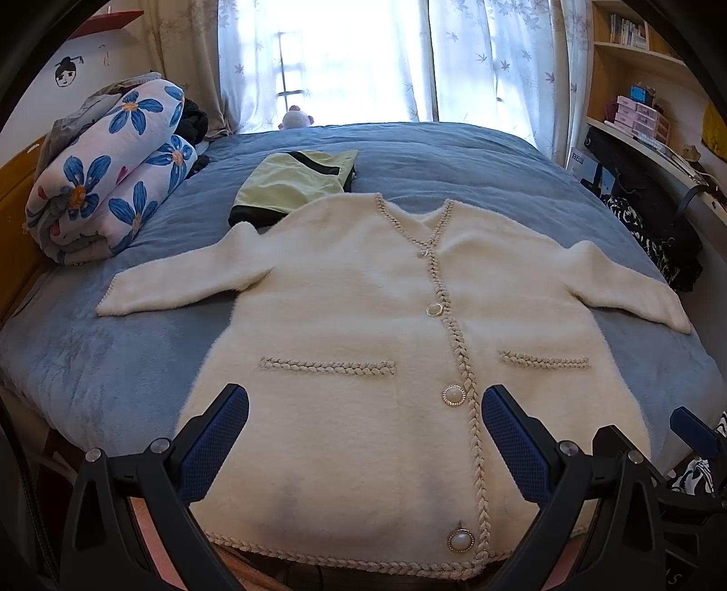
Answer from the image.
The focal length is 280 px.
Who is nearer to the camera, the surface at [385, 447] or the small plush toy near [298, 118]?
The surface at [385, 447].
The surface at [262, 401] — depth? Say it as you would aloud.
Ten inches.
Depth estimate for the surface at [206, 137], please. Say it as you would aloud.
Forty-three inches.
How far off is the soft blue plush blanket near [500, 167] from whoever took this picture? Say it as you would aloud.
Twenty-nine inches.
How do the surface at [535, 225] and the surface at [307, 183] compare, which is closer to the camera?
The surface at [535, 225].
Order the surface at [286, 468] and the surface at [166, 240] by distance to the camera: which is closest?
The surface at [286, 468].
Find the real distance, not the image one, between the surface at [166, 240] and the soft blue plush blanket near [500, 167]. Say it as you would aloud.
Thirty-nine inches.
